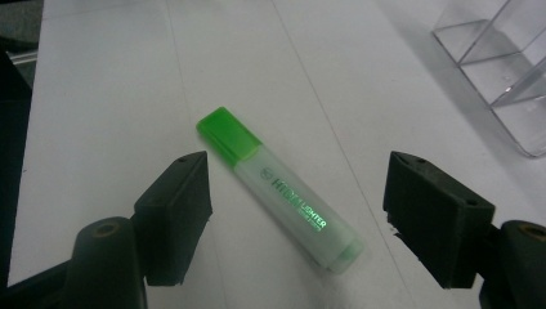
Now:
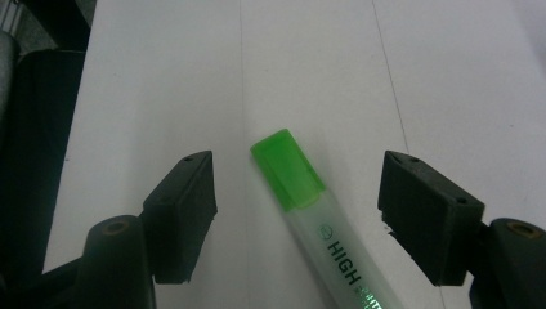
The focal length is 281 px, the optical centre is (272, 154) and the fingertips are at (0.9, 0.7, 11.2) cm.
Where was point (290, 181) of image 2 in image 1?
[232, 142]
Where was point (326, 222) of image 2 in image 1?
[266, 166]
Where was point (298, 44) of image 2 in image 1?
[224, 49]
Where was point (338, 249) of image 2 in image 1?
[279, 183]
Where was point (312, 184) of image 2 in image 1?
[250, 141]
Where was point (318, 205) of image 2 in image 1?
[258, 155]
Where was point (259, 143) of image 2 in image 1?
[202, 120]
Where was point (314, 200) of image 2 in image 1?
[254, 152]
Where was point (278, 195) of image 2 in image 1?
[225, 156]
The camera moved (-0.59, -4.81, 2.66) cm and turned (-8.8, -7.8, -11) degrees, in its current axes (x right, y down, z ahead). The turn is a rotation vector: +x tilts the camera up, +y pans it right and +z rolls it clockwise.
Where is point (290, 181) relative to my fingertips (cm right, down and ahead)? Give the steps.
Same point in image 1: (232, 142)
Lens distortion: small
With the camera's turn undone = (232, 142) rotated by (8.8, 7.8, 11) degrees = (277, 95)
Shift in y = 95 − 181 = -86 px
Pixels from centre = 95 − 154 = -59 px
Depth = (focal length × move down − pixels from centre × move ahead) ÷ shift = (281 × (-4.81) − (-59) × 2.66) ÷ (-86) = (-1351.61 − (-156.94)) ÷ (-86) = -1194.67 ÷ (-86) = 13.9 cm
Right of the camera = (x − centre x) × depth ÷ focal length = (290 − 272) × 13.9 ÷ 281 = 0.9 cm
Down from the camera = (y − centre y) × depth ÷ focal length = (181 − 154) × 13.9 ÷ 281 = 1.3 cm
From the fingertips = (right, down, depth) − fingertips = (0.9, 1.3, 13.9) − (0.9, 0.7, 11.2) = (0.0, 0.6, 2.7) cm
Would closing now pinch that exact spot? no
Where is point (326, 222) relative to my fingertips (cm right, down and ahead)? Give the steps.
Same point in image 1: (266, 166)
Lens distortion: small
With the camera's turn undone = (266, 166) rotated by (8.8, 7.8, 11) degrees = (306, 125)
Shift in y = 125 − 222 = -97 px
Pixels from centre = 125 − 154 = -29 px
Depth = (focal length × move down − pixels from centre × move ahead) ÷ shift = (281 × (-4.81) − (-29) × 2.66) ÷ (-97) = (-1351.61 − (-77.14)) ÷ (-97) = -1274.47 ÷ (-97) = 13.1 cm
Right of the camera = (x − centre x) × depth ÷ focal length = (326 − 272) × 13.1 ÷ 281 = 2.5 cm
Down from the camera = (y − centre y) × depth ÷ focal length = (222 − 154) × 13.1 ÷ 281 = 3.2 cm
From the fingertips = (right, down, depth) − fingertips = (2.5, 3.2, 13.1) − (0.9, 0.7, 11.2) = (1.6, 2.5, 1.9) cm
Would closing now pinch that exact spot? no
